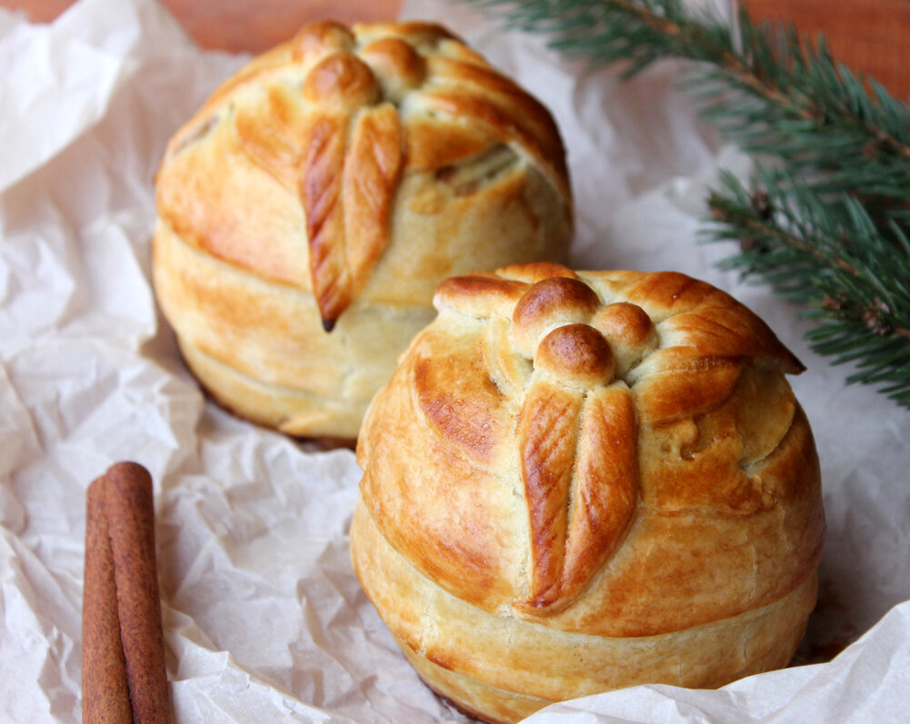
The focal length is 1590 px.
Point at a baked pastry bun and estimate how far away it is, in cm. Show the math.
Location: (345, 214)
Edge pixels: (185, 356), (495, 73)
Size in the image = sqrt((495 - 185)^2 + (356 - 73)^2) = 420 px
Physical size: about 9.3 cm
Distance = focal length * physical size / size in the image = 1590 * 9.3 / 420 = 35.2 cm
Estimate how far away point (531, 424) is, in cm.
27.7
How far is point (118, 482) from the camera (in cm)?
33.3
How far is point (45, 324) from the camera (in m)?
0.386
